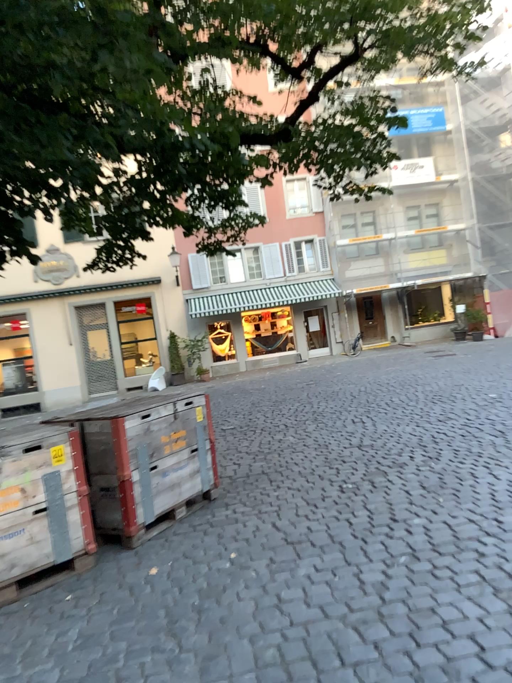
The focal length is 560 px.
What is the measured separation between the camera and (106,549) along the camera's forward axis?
404cm

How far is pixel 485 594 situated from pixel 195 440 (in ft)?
9.06

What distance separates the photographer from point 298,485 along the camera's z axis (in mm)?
4934

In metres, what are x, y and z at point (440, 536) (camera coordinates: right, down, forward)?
(1.17, 1.27, 3.55)

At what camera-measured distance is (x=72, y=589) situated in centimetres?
344

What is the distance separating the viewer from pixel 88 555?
12.5ft

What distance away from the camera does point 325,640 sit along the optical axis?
2.53 m

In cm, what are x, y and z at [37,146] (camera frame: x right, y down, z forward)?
(-157, -135, 405)

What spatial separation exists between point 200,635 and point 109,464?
171 centimetres

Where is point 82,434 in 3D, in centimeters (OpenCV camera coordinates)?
(-128, 75, 418)

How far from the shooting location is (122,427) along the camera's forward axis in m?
4.14

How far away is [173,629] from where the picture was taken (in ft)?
9.20

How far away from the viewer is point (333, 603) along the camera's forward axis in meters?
2.86

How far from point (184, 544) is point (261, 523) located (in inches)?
23.5

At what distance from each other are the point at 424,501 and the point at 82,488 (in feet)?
8.07

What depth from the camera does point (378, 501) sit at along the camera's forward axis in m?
4.30
